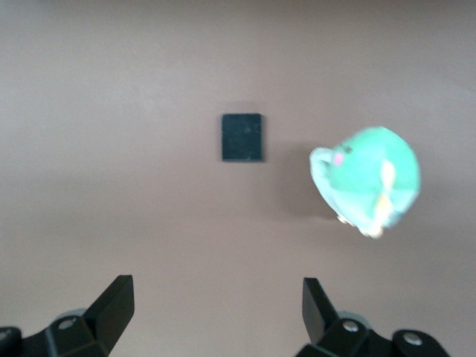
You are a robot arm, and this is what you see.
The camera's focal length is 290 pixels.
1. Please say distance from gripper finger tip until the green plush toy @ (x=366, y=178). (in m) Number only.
0.231
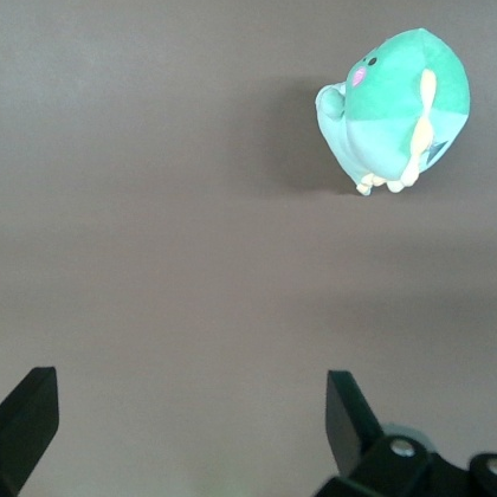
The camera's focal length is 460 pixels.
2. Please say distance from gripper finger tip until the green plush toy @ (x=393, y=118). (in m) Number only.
0.290
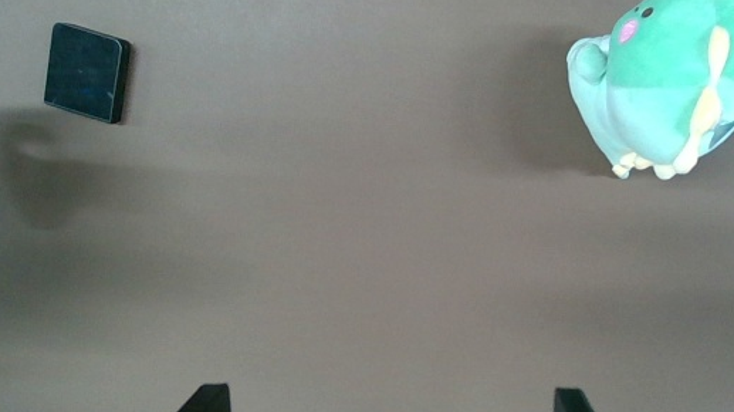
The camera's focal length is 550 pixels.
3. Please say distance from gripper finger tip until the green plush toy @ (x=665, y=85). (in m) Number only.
0.281
